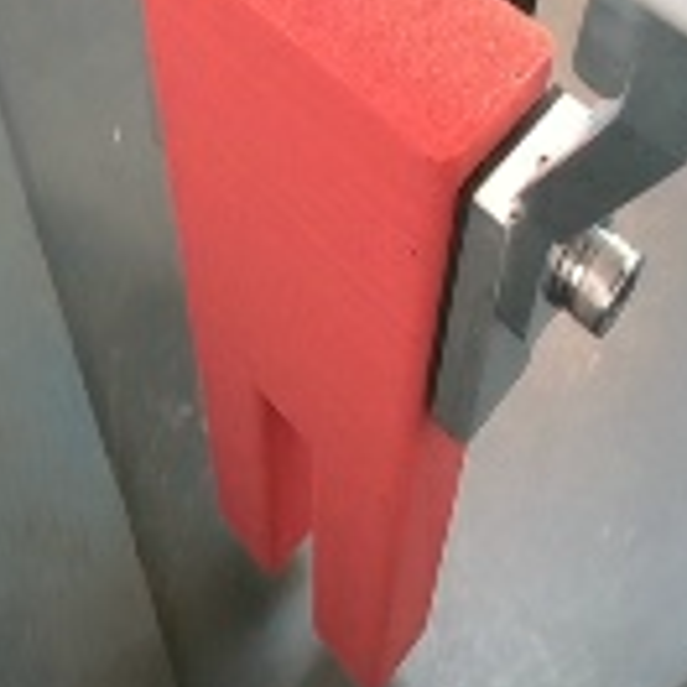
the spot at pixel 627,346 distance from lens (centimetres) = 30.8
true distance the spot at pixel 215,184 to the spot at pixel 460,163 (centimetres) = 5.3
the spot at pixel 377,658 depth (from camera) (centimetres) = 20.7
